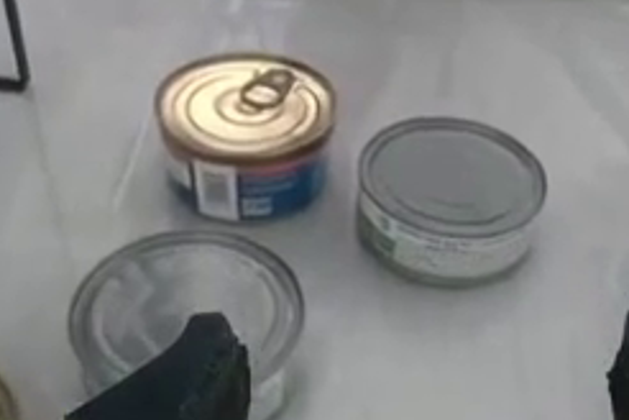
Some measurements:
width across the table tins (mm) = 83
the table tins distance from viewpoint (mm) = 369
